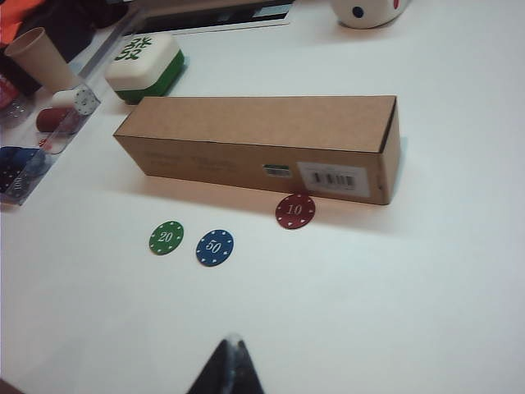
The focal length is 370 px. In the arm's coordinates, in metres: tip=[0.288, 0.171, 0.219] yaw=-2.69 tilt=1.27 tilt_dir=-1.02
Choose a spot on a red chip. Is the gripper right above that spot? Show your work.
Red chip: pixel (296, 209)
Where the gripper would land: below the picture
Offset right in the picture ≈ -0.028 m
Offset up in the picture ≈ 0.187 m
Picture right, in the arm's axes = (cos(yaw), sin(yaw)) = (cos(-2.69), sin(-2.69)) = (-0.900, -0.436)
Picture up, in the arm's axes = (-sin(yaw), cos(yaw)) = (0.436, -0.900)
Move = offset right × picture right + offset up × picture up = -0.028 × (-0.900, -0.436) + 0.187 × (0.436, -0.900) = (0.107, -0.156) m
New position = tip + move = (0.288, 0.171) + (0.107, -0.156) = (0.395, 0.015) m
Length of the move = √(0.107² + (-0.156)²) = 0.189 m
Lined up (within 0.02 m)? 0.189 ≥ 0.02, so no
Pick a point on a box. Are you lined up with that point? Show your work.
Box: pixel (330, 147)
Where the gripper would land: below the picture
Offset right in the picture ≈ 0.019 m
Offset up in the picture ≈ 0.191 m
Picture right, in the arm's axes = (cos(yaw), sin(yaw)) = (cos(-2.69), sin(-2.69)) = (-0.900, -0.436)
Picture up, in the arm's axes = (-sin(yaw), cos(yaw)) = (0.436, -0.900)
Move = offset right × picture right + offset up × picture up = 0.019 × (-0.900, -0.436) + 0.191 × (0.436, -0.900) = (0.066, -0.180) m
New position = tip + move = (0.288, 0.171) + (0.066, -0.180) = (0.354, -0.009) m
Length of the move = √(0.066² + (-0.180)²) = 0.192 m
Lined up (within 0.02 m)? 0.192 ≥ 0.02, so no
